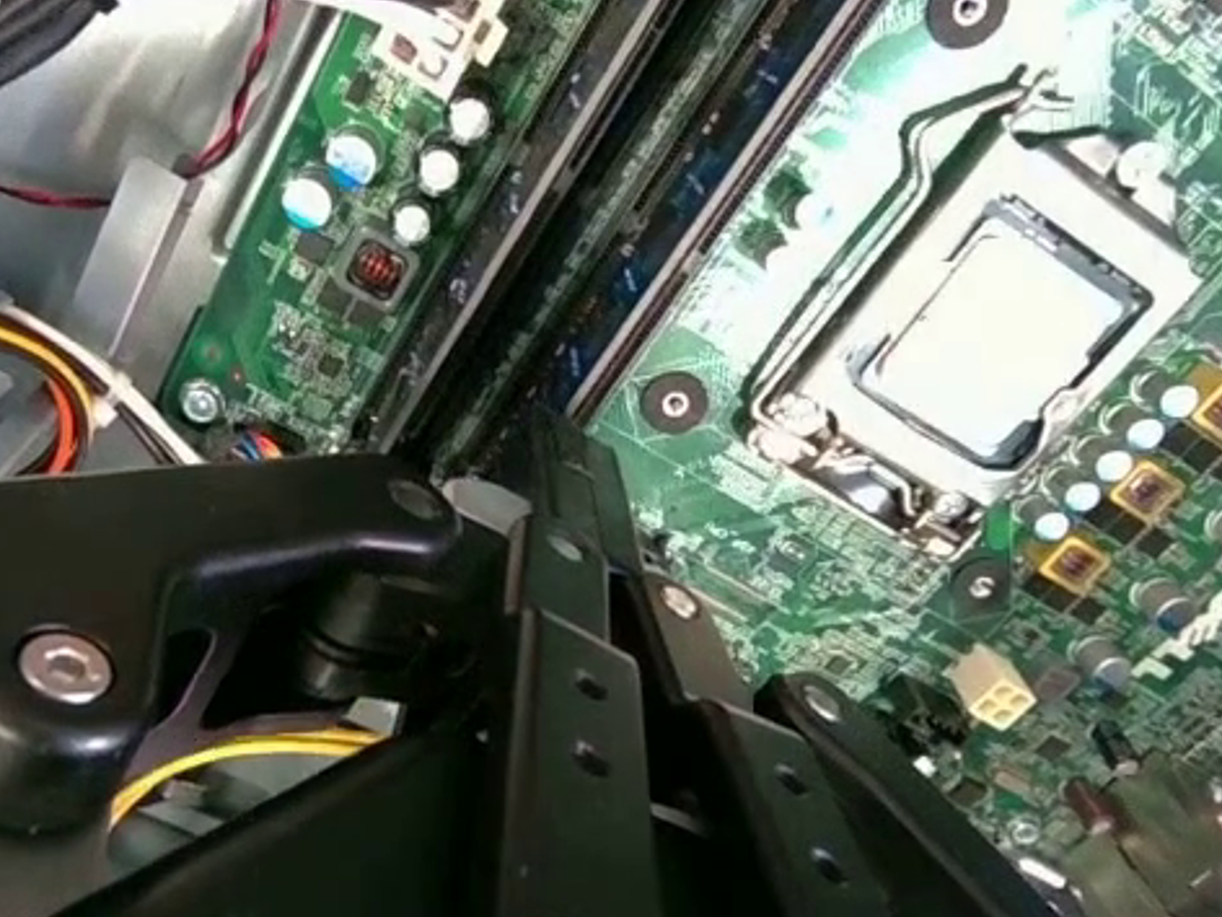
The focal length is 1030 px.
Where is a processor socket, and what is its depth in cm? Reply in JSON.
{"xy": [1005, 283], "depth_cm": 16.8}
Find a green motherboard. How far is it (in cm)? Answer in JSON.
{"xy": [1132, 602], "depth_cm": 20.5}
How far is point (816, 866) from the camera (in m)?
0.087
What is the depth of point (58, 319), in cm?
19.1
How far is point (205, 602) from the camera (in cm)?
9.4
